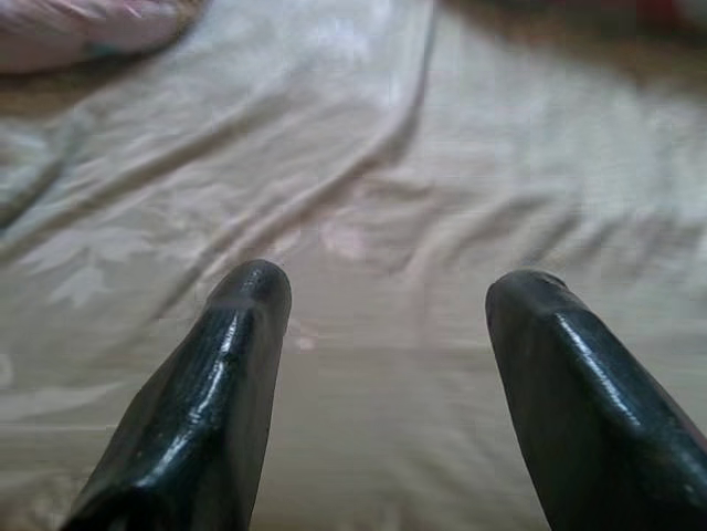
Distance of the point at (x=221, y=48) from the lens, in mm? 471 millimeters
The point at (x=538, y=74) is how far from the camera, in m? 0.543 meters
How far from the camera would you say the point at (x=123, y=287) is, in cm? 29.0 centimeters
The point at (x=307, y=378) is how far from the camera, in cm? 27.3 centimeters
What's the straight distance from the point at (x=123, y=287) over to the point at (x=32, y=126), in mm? 178 millimeters
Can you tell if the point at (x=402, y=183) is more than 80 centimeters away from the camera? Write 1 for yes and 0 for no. 0
